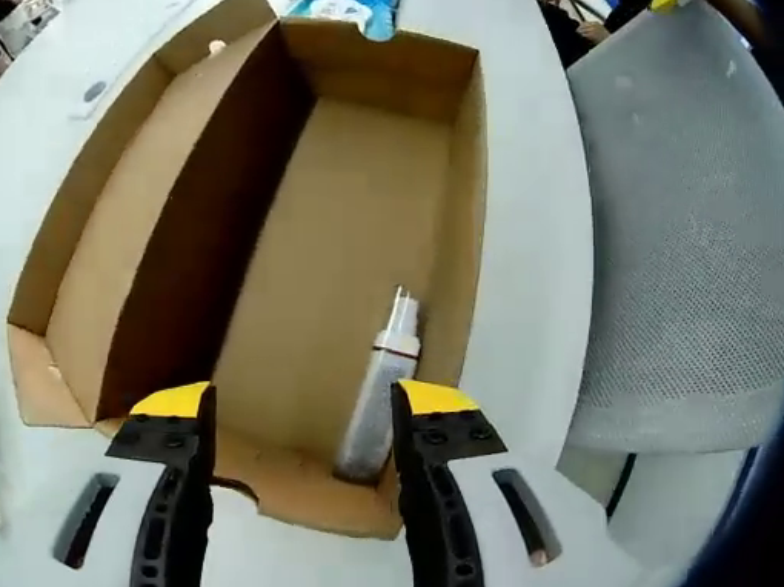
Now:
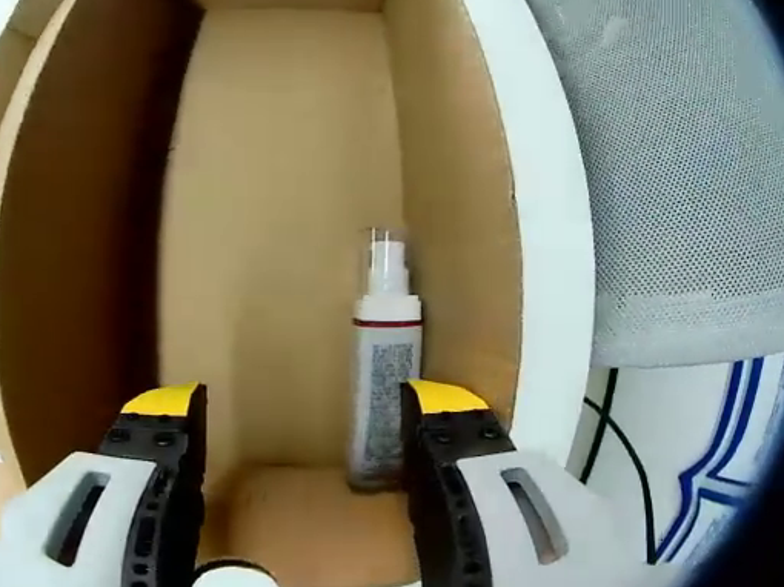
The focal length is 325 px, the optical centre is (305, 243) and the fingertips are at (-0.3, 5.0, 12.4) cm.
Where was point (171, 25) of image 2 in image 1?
[291, 103]
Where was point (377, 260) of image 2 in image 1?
[398, 310]
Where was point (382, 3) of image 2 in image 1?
[452, 118]
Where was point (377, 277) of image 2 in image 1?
[395, 321]
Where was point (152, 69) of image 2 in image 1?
[271, 135]
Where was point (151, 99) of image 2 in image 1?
[267, 157]
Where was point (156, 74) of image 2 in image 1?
[274, 139]
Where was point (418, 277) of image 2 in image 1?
[423, 327]
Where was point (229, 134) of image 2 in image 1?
[319, 198]
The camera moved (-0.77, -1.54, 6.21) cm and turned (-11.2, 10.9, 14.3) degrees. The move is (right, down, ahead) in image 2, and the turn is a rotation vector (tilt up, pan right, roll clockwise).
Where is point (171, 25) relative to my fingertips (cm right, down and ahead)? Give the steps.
Match in image 1: (291, 103)
Lens distortion: too large to triangulate
Depth: about 16.0 cm
Right of the camera: about -8.6 cm
Down from the camera: about -13.9 cm
Offset = (right, down, depth) - fingertips = (-8.6, -13.9, 16.0) - (-0.3, 5.0, 12.4) = (-8.3, -18.9, 3.6) cm
Between the fingers? no
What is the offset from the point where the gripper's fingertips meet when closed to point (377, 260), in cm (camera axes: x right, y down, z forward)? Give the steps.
Match in image 1: (398, 310)
Lens distortion: too large to triangulate
Depth: about 13.6 cm
Right of the camera = (x - centre x) * depth / focal length = (377 - 305) * 13.6 / 325 = 3.0 cm
Down from the camera = (y - centre y) * depth / focal length = (260 - 243) * 13.6 / 325 = 0.7 cm
Offset = (right, down, depth) - fingertips = (3.0, 0.7, 13.6) - (-0.3, 5.0, 12.4) = (3.3, -4.3, 1.2) cm
Between the fingers? no
